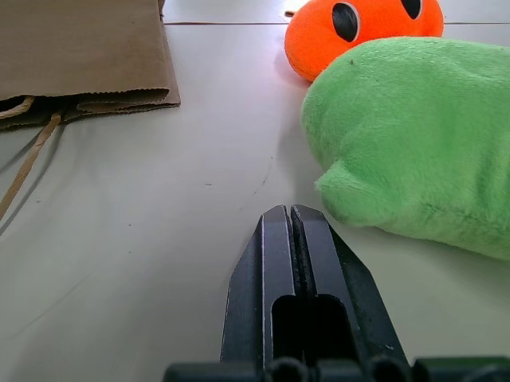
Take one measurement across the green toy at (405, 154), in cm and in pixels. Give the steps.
Real size: about 6.9 cm
Edge pixels: (405, 37), (405, 235)
Size in the image = 235 - 37 = 198 px
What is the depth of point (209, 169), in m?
0.136
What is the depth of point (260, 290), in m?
0.063
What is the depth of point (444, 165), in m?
0.090
